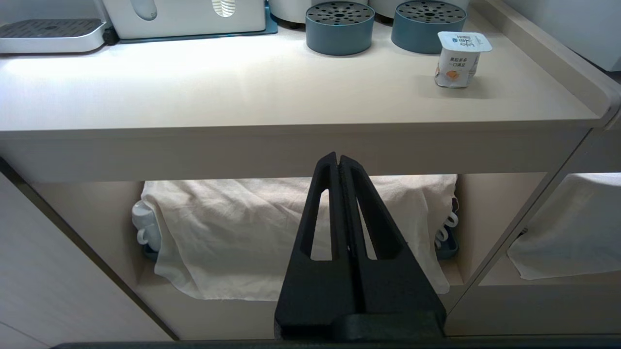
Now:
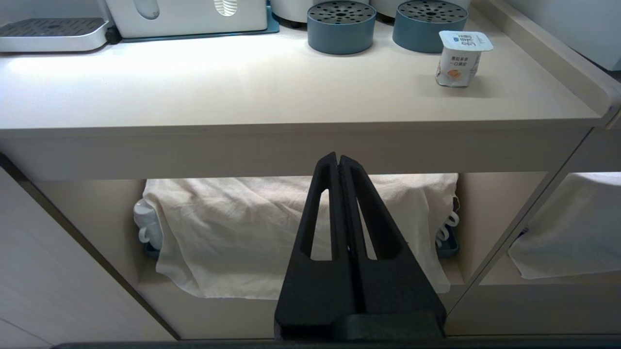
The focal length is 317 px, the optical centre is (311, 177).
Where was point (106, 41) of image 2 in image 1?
[104, 42]
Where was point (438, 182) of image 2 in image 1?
[437, 182]
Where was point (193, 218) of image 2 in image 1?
[191, 219]
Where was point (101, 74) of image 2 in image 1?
[98, 76]
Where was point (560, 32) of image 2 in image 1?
[559, 32]
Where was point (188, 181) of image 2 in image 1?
[187, 182]
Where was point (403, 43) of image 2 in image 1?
[402, 44]
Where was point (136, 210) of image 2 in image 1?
[134, 212]
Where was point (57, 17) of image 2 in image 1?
[55, 18]
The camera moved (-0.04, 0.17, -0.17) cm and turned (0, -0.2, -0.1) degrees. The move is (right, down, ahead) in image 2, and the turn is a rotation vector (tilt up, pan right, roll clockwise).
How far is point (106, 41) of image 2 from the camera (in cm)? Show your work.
In image 1: (104, 42)
Lens distortion: small
Without the rotation = (104, 42) rotated by (0, 0.2, 0.1) degrees = (106, 42)
Disparity in y = 42 - 41 = 1 px, too small to triangulate
Depth by eye ≈ 58.9 cm
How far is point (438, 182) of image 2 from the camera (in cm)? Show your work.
In image 1: (437, 182)
Lens distortion: small
Without the rotation = (437, 182) rotated by (0, 0.2, 0.1) degrees = (438, 182)
Disparity in x = 438 - 438 = 0 px, too small to triangulate
Depth by eye ≈ 70.7 cm
